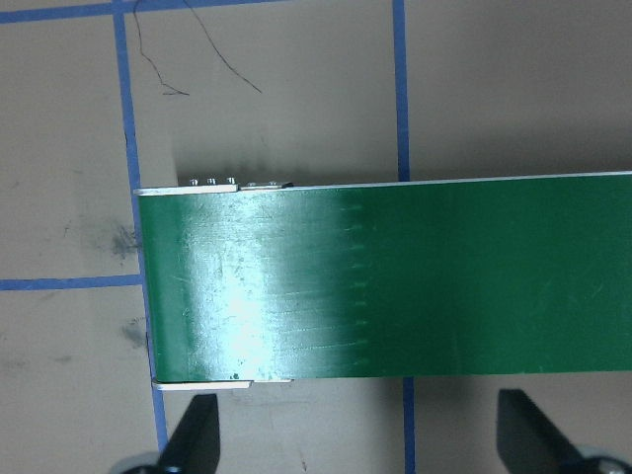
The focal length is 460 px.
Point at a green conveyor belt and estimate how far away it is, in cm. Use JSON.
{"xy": [501, 276], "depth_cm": 34.7}
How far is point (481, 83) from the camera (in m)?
0.393
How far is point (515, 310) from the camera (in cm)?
34.9
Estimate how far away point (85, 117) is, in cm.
41.2
